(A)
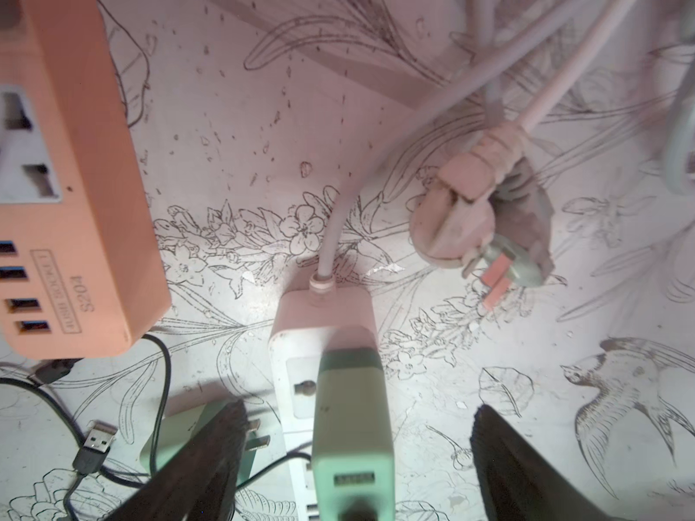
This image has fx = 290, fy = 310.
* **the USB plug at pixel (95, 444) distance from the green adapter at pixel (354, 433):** 18.2 centimetres
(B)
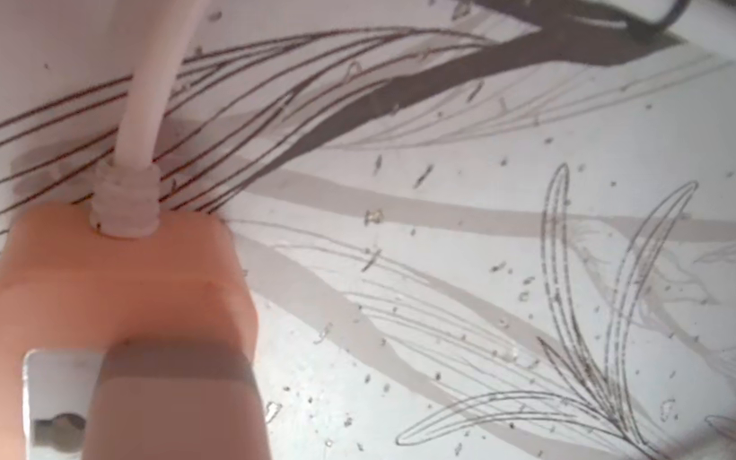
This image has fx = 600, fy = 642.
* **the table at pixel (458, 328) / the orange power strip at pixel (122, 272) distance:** 8.6 centimetres
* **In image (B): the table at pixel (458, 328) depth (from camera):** 15.7 centimetres
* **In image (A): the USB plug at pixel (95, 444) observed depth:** 18.2 centimetres
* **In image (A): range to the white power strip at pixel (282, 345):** 12.6 centimetres
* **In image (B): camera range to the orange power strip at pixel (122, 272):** 9.9 centimetres
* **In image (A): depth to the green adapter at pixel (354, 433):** 9.4 centimetres
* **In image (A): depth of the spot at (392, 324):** 16.1 centimetres
